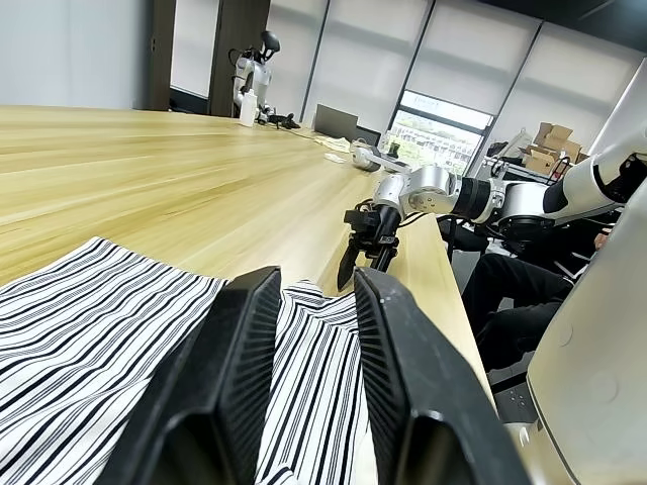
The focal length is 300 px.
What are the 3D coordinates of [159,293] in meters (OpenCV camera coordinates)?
(-0.168, 0.034, 0.309)

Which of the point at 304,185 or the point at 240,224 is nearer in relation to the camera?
the point at 240,224

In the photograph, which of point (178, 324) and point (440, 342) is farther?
point (178, 324)

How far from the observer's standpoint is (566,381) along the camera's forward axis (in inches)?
9.75

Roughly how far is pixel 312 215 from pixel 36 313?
48.3 cm

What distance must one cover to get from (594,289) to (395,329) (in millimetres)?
270

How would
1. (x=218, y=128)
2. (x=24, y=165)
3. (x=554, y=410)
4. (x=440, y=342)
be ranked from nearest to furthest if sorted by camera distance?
1. (x=440, y=342)
2. (x=554, y=410)
3. (x=24, y=165)
4. (x=218, y=128)

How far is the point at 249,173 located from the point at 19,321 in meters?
0.633

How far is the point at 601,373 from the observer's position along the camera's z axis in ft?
0.707

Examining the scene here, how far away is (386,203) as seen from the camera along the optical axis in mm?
470

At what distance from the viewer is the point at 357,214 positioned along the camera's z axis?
44.1 cm

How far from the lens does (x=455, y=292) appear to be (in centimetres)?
55.0

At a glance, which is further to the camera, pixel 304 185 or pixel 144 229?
pixel 304 185

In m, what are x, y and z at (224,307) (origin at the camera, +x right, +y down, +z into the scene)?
(-0.023, 0.011, 0.070)

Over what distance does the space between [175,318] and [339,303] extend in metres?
0.194

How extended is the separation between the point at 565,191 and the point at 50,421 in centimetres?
56.9

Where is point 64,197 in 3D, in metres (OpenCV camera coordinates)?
(-0.362, -0.086, 0.423)

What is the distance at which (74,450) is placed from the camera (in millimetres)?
180

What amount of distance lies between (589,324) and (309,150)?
4.762ft

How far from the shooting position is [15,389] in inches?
7.68

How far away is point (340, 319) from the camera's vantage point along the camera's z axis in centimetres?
36.5

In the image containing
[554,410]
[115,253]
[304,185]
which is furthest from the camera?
[304,185]

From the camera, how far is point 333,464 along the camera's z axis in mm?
225
